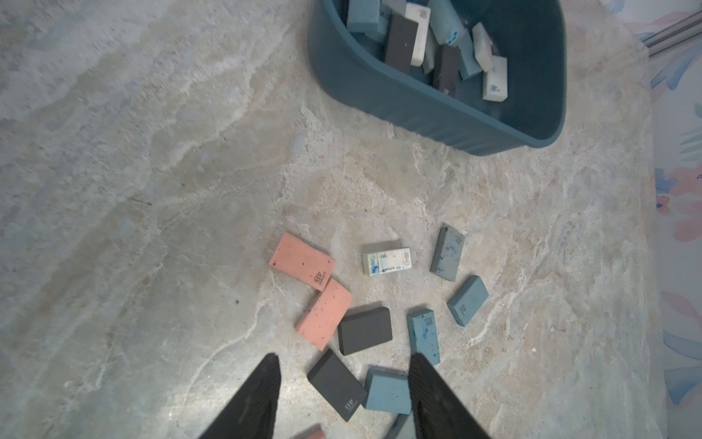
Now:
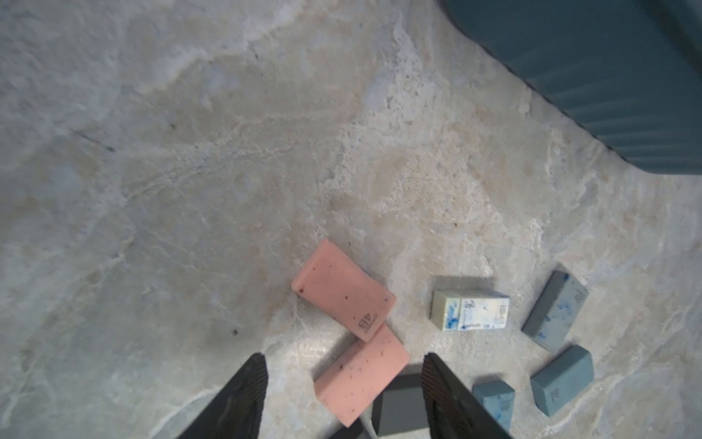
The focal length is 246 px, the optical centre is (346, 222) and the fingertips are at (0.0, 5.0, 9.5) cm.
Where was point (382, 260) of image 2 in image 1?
[323, 240]
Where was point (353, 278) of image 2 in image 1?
[305, 251]
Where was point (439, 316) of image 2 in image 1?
[367, 268]
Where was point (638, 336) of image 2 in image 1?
[517, 263]
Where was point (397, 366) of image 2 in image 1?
[346, 303]
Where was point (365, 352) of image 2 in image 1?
[322, 297]
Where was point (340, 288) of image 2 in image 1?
[298, 258]
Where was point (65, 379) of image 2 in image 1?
[134, 349]
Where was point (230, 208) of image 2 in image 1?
[223, 225]
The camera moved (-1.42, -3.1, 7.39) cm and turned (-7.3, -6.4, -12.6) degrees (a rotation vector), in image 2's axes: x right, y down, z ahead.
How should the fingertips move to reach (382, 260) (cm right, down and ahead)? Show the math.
Same point in image 1: (323, 240)
Lens distortion: small
Corrected for the turn = (323, 240) rotated by (7.3, 6.4, 12.6) degrees = (350, 206)
Shift in y = 206 - 260 = -54 px
Pixels from centre = 206 - 222 = -16 px
Depth = (focal length * move down - pixels from centre * move ahead) / shift = (246 * (-3.1) - (-16) * 7.39) / (-54) = (-762.6 - (-118.24)) / (-54) = -644.36 / (-54) = 11.9 cm
Right of the camera: about 1.8 cm
Down from the camera: about 1.7 cm
Offset = (right, down, depth) - fingertips = (1.8, 1.7, 11.9) - (0.0, 5.0, 9.5) = (1.8, -3.3, 2.4) cm
Between the fingers? no
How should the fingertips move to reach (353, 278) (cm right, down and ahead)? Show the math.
Same point in image 1: (305, 251)
Lens distortion: small
Corrected for the turn = (305, 251) rotated by (7.3, 6.4, 12.6) degrees = (331, 213)
Shift in y = 213 - 278 = -65 px
Pixels from centre = 213 - 222 = -9 px
Depth = (focal length * move down - pixels from centre * move ahead) / shift = (246 * (-3.1) - (-9) * 7.39) / (-65) = (-762.6 - (-66.51)) / (-65) = -696.09 / (-65) = 10.7 cm
Right of the camera = (x - centre x) * depth / focal length = (353 - 346) * 10.7 / 246 = 0.3 cm
Down from the camera = (y - centre y) * depth / focal length = (278 - 222) * 10.7 / 246 = 2.4 cm
Offset = (right, down, depth) - fingertips = (0.3, 2.4, 10.7) - (0.0, 5.0, 9.5) = (0.3, -2.6, 1.2) cm
Between the fingers? no
